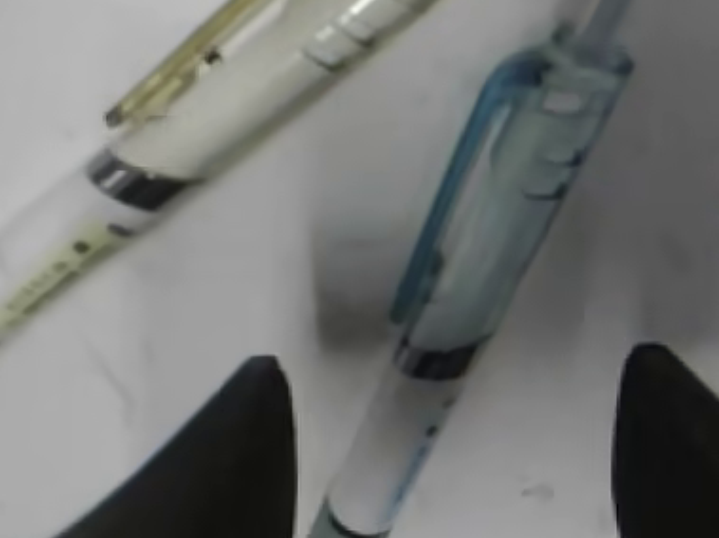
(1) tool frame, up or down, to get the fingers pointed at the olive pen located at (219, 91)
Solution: up
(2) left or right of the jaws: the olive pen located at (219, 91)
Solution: left
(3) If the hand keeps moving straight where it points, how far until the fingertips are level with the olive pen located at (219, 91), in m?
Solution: approx. 0.009 m
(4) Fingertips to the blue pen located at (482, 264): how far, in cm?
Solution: approx. 2.1 cm
